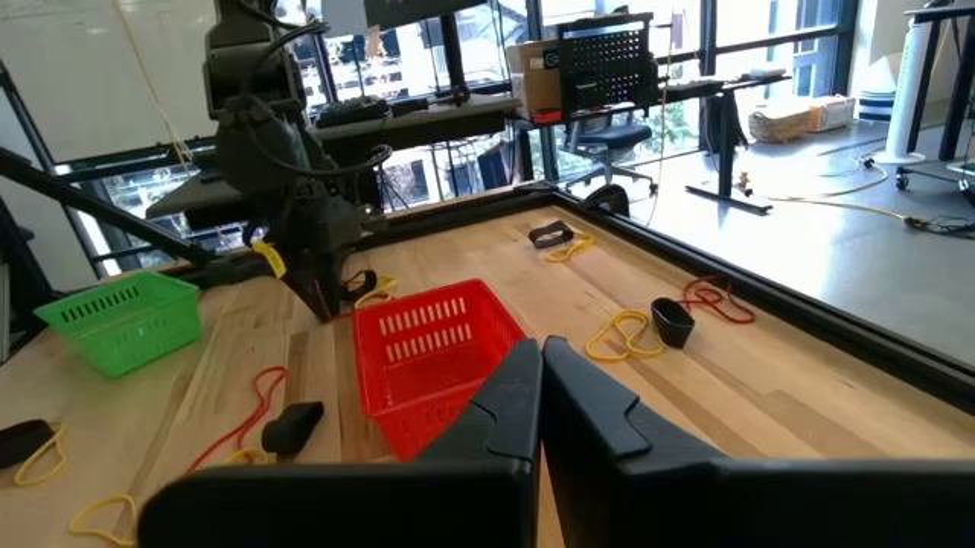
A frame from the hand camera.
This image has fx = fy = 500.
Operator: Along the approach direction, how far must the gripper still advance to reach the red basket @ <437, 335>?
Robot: 29.3 cm
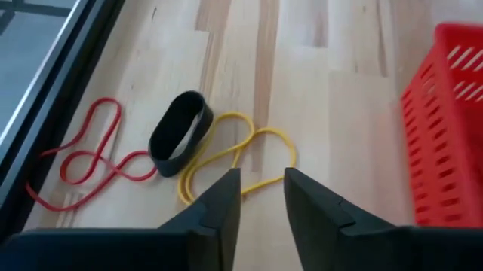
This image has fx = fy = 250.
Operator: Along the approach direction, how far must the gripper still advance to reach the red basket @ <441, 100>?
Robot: 2.9 cm
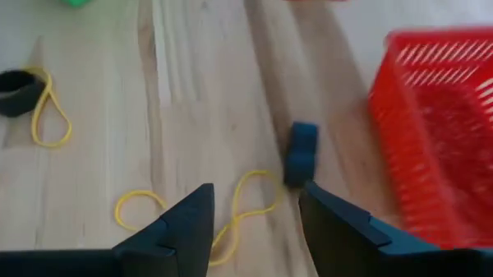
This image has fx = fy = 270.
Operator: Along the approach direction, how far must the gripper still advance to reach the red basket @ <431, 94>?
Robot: 12.5 cm
